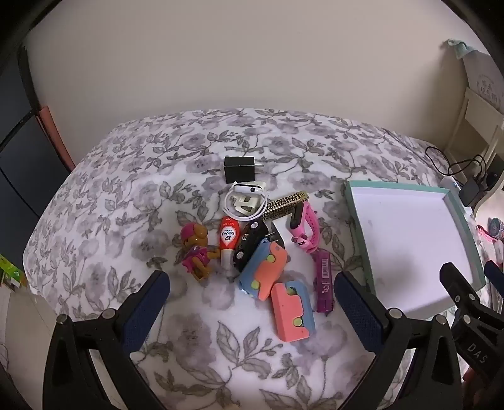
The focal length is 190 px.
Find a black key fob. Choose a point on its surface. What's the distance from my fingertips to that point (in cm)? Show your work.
Where the fingertips would meet: pixel (250, 267), depth ≈ 13.1 cm
Black key fob: pixel (256, 231), depth ≈ 24.1 cm
Forward = object depth − fingertip depth = 24.1 − 13.1 = 11.0 cm
Right of the fingertips ≈ 0.7 cm
Down from the fingertips ≈ -1.7 cm
Distance = √(forward² + right² + down²) = √(11.0² + 0.7² + (-1.7)²) = 11.2 cm
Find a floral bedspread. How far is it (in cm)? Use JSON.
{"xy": [212, 350], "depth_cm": 18.3}
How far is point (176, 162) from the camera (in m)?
0.390
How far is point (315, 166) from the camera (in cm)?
34.7
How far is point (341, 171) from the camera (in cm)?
33.4
